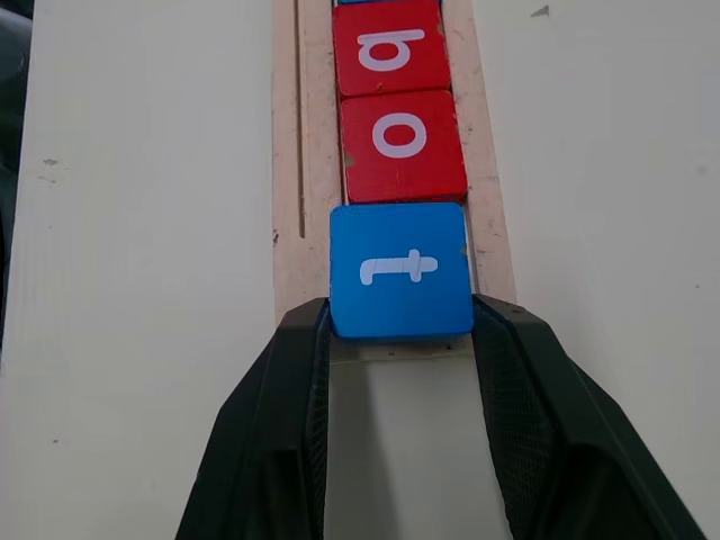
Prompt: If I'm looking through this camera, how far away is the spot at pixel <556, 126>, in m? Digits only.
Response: 0.135

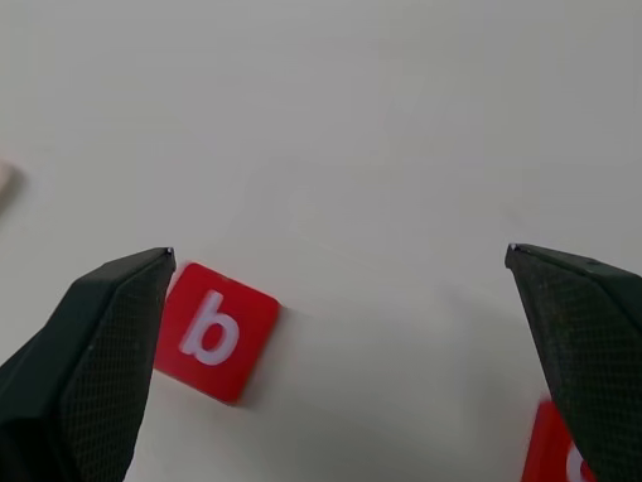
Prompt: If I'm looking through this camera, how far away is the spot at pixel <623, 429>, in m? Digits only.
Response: 0.072

